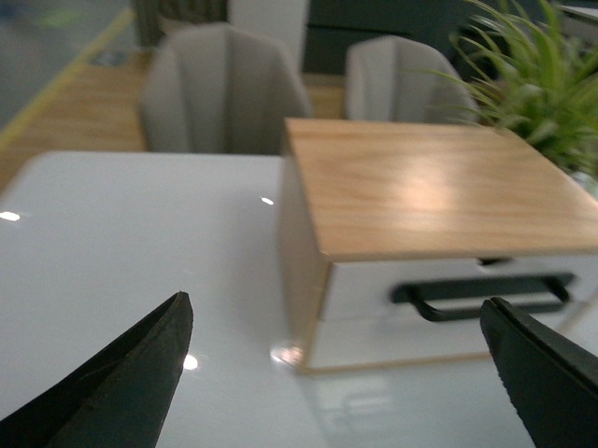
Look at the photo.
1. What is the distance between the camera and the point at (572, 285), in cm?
39.2
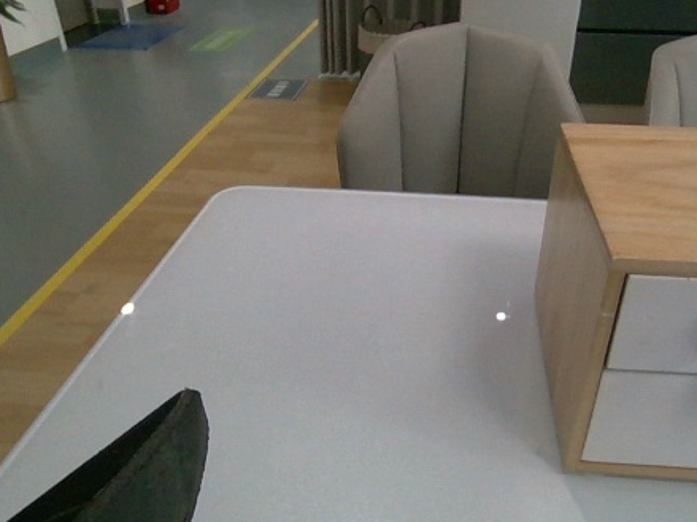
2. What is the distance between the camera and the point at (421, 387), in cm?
60.9
